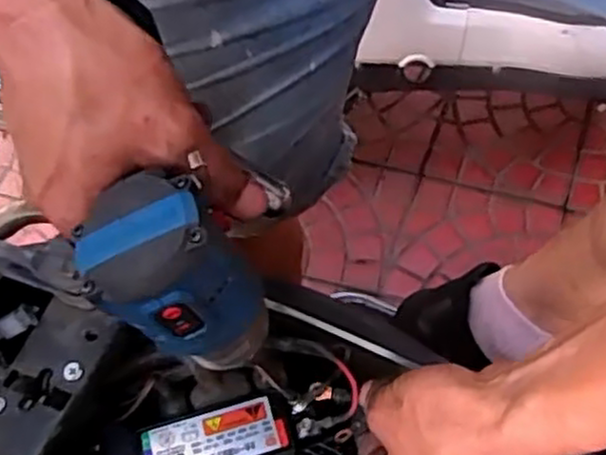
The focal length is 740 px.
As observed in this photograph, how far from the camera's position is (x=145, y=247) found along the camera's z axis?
28.8cm

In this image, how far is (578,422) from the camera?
0.289 metres

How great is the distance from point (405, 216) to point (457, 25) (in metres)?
0.335

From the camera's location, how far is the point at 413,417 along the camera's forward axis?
0.352 meters

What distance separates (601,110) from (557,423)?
3.778ft

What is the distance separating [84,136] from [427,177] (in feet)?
3.458

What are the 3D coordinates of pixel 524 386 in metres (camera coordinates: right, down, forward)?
(0.097, 0.070, 0.314)

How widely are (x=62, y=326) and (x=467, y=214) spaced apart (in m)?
0.944

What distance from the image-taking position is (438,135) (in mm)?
1354

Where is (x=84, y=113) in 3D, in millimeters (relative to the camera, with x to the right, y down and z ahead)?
(-87, -44, 305)

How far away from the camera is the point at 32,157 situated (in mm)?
323

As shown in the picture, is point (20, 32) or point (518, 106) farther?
point (518, 106)

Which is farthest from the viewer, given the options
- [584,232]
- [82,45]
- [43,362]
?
[584,232]

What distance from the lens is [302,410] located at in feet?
1.462

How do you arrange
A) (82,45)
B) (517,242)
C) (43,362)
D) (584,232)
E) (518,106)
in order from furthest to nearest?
1. (518,106)
2. (517,242)
3. (584,232)
4. (43,362)
5. (82,45)

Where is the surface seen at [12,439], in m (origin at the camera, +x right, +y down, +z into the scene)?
(-0.153, 0.112, 0.383)

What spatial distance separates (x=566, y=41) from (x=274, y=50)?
2.030 ft

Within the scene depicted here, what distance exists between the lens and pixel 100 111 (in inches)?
12.04

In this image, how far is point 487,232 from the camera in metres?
1.234

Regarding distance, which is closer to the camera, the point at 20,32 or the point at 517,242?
the point at 20,32

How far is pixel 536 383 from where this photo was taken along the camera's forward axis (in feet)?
1.011

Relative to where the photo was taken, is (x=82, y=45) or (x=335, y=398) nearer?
(x=82, y=45)

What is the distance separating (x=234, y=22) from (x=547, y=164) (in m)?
0.923
